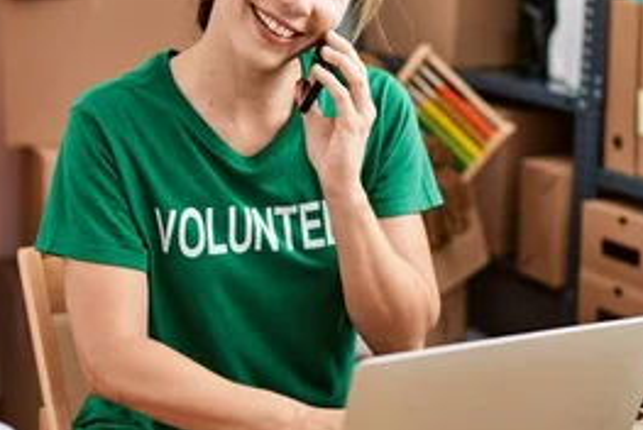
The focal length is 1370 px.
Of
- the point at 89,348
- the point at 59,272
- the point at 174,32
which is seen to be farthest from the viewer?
the point at 174,32

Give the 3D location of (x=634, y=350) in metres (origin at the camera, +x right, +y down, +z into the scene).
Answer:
(0.27, 0.12, 1.17)

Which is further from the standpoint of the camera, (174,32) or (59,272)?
(174,32)

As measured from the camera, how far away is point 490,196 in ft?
11.4

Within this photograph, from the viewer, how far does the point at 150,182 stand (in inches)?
64.4

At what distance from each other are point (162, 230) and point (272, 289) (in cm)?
16

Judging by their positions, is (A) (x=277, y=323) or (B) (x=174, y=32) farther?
(B) (x=174, y=32)

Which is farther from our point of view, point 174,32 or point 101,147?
point 174,32

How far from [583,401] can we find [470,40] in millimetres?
2440

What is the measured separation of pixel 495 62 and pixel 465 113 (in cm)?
28

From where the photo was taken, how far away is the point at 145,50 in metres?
3.49

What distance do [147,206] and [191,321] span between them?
0.16 meters

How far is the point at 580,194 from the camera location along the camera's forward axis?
321 centimetres

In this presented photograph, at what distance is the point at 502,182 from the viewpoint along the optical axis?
3.45 m

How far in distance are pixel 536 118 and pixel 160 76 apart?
1917 millimetres

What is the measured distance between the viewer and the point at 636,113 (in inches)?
117

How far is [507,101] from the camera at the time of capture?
11.8ft

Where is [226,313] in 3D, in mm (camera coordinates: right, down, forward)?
(-118, 122, 1684)

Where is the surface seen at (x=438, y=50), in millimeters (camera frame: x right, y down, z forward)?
(303, -427, 3556)

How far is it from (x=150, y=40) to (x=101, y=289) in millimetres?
2008

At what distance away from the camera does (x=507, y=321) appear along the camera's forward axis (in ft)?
12.1

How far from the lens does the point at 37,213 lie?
347cm

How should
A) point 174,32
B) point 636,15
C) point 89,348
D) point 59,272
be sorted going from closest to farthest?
point 89,348 < point 59,272 < point 636,15 < point 174,32
